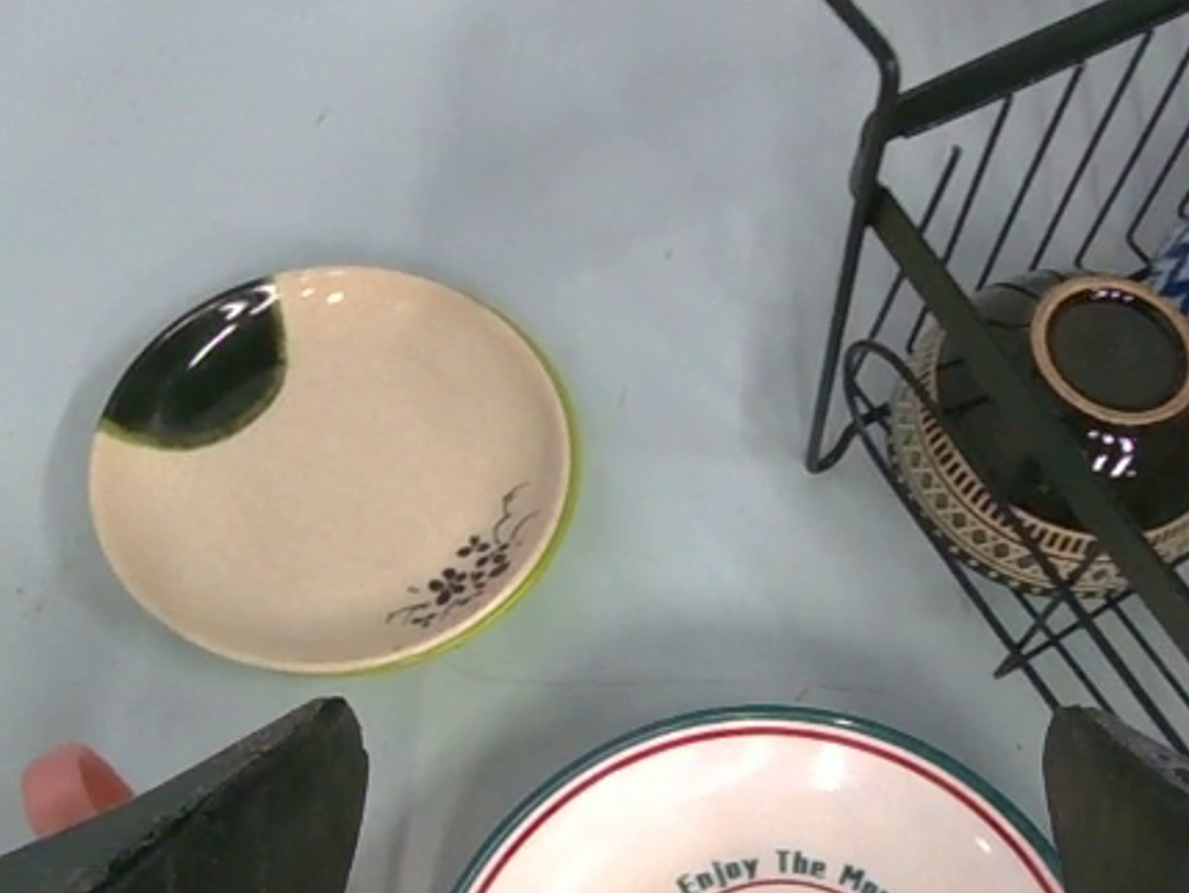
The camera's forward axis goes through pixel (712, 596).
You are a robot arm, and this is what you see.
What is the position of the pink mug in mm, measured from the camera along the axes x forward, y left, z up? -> (279, 151, -45)
